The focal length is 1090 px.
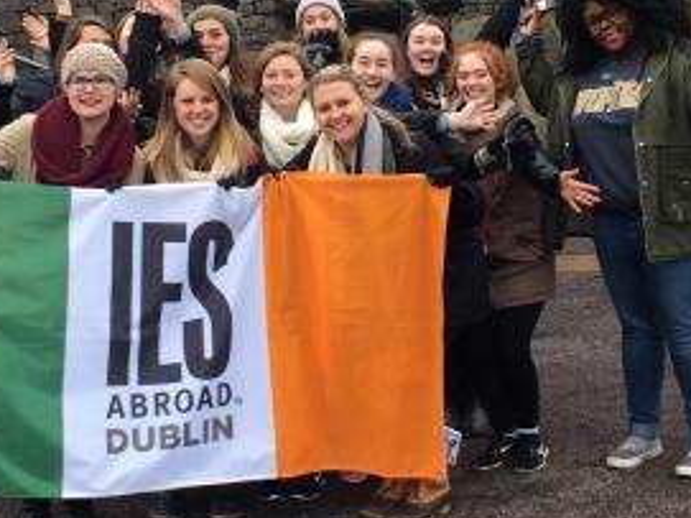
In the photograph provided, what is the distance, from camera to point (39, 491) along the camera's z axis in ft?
10.6

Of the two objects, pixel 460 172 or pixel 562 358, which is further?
pixel 562 358

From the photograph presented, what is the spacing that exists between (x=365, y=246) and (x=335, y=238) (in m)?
0.10

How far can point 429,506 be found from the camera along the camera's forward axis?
3.54 metres

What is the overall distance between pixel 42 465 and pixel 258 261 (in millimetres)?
889

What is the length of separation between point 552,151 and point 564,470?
1123 mm

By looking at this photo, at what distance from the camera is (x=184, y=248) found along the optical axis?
3393 mm

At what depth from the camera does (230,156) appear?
3.51 meters

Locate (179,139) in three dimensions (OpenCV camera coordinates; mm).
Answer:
(-548, -396, 3570)

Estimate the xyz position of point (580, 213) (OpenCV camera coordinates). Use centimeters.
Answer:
(77, -15, 364)

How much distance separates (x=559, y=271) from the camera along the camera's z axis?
8.40 meters

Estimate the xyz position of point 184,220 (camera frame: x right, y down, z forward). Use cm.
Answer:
(-50, -12, 339)

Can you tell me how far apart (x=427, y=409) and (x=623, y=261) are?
2.80 ft

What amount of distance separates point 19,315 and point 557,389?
2733 mm

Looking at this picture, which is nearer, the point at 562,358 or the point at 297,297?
the point at 297,297

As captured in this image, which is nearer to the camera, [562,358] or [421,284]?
[421,284]

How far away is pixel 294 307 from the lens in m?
3.50

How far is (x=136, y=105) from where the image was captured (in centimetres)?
422

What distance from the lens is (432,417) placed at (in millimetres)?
3513

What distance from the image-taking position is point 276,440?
344 centimetres

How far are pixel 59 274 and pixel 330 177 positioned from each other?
35.0 inches
